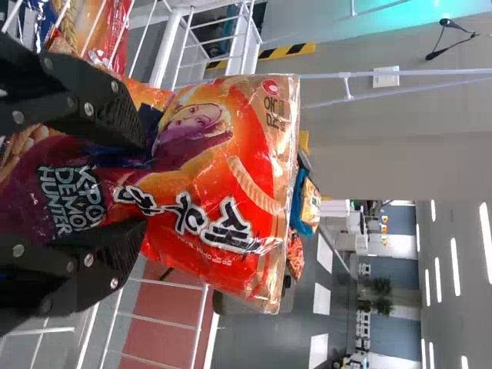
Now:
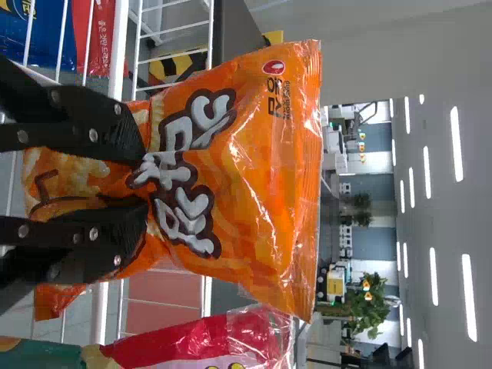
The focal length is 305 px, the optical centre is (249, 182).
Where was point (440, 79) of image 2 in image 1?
[469, 188]
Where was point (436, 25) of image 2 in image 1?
[464, 142]
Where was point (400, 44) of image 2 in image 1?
[427, 155]
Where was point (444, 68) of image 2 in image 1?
[473, 178]
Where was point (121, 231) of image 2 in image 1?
on the gripper
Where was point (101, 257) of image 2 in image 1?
on the gripper
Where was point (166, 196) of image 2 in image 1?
moved
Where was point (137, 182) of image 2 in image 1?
moved
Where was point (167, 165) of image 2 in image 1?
moved
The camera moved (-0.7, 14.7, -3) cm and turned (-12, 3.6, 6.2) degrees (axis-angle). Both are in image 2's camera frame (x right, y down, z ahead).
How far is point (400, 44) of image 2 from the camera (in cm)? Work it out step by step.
Same point in image 1: (427, 155)
Lens distortion: small
Corrected for the turn = (427, 155) rotated by (12, -3.6, -6.2) degrees = (402, 72)
Shift in y = 72 − 44 = 28 px
Pixels from centre = 72 − 182 = -110 px
Depth = (focal length × move down − pixels from centre × move ahead) ÷ shift = (305 × 14.7 − (-110) × (-3)) ÷ 28 = (4483.5 − 330) ÷ 28 = 4153.5 ÷ 28 = 148.3 cm
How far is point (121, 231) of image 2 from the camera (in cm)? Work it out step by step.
Same point in image 1: it moves with the camera, so can't triangulate
Depth ≈ 14.1 cm
